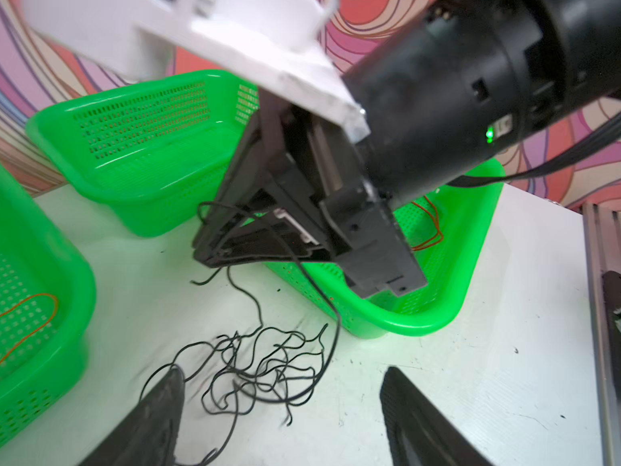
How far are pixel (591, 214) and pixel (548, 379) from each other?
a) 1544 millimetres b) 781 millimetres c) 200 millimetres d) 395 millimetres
d
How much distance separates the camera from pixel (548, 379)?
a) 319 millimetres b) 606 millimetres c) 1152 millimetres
a
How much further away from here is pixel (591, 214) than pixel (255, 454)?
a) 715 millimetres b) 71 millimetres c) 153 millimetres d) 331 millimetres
d
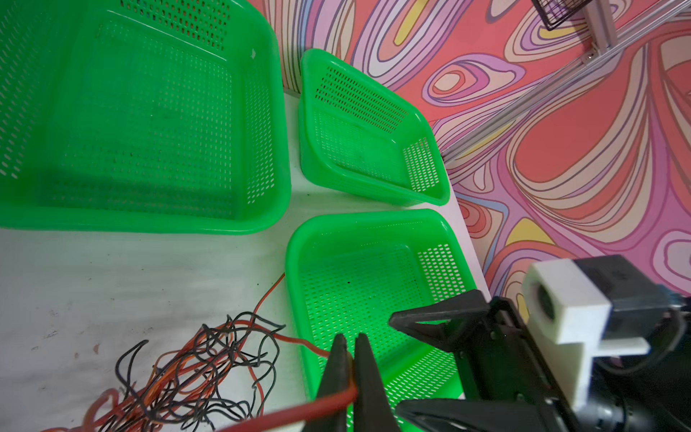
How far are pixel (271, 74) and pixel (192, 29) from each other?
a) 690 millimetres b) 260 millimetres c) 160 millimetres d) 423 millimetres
c
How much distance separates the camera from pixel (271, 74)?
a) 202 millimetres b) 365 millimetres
b
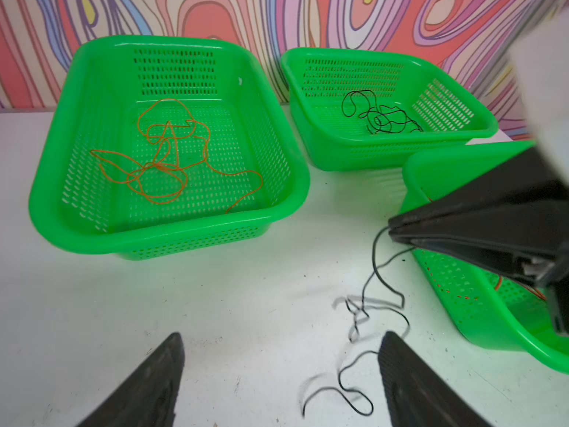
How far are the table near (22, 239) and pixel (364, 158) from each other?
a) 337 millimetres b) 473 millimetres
b
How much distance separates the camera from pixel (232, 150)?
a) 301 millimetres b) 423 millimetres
b
